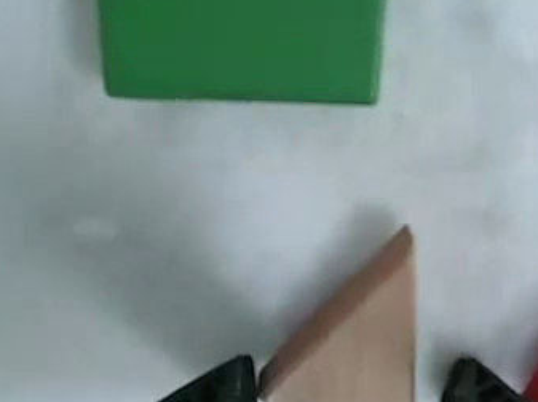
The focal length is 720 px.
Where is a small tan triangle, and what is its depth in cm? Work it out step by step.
Location: (339, 382)
Opposite edges: (269, 364), (414, 364)
Apparent size = 414 - 269 = 145 px
Actual size ≈ 2.4 cm
Depth = focal length * actual size / apparent size = 720 * 2.4 / 145 = 11.9 cm
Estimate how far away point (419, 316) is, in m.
0.12
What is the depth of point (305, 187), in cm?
10.8
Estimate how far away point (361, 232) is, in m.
0.11
